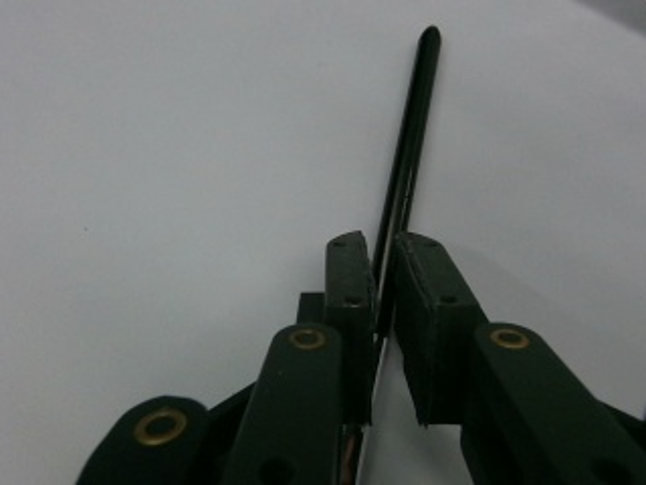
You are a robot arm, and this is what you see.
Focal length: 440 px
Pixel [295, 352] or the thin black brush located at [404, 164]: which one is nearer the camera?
pixel [295, 352]
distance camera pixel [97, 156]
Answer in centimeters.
roughly 13 cm
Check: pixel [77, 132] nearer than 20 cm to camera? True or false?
true
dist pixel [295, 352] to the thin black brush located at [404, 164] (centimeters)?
roughly 8 cm
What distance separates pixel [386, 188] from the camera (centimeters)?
roughly 12 cm
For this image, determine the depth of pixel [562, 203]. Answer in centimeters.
roughly 12 cm
